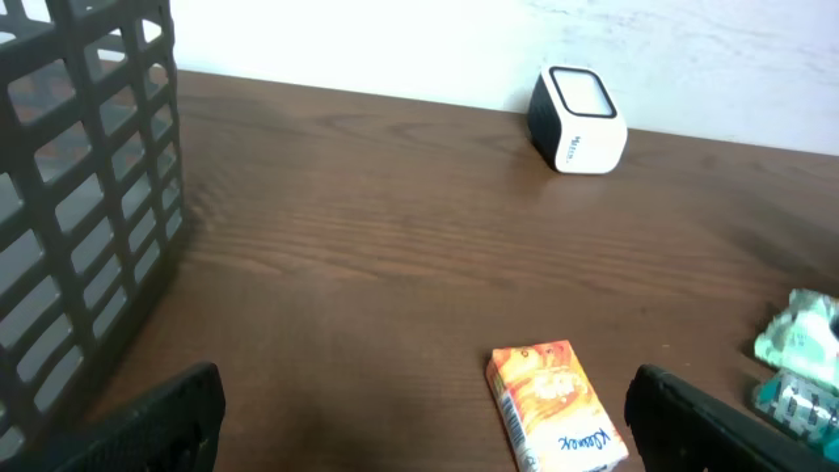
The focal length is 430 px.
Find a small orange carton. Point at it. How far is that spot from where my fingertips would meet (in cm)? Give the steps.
Where the fingertips would meet: pixel (418, 387), depth ≈ 9.5 cm
Small orange carton: pixel (564, 434), depth ≈ 22.7 cm
Ahead = object depth − fingertip depth = 22.7 − 9.5 = 13.2 cm
Right of the fingertips ≈ 7.7 cm
Down from the fingertips ≈ 7.3 cm
Total distance = √(ahead² + right² + down²) = √(13.2² + 7.7² + 7.3²) = 16.9 cm
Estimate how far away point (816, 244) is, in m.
0.481
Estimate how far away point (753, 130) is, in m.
0.692
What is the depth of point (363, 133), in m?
0.496
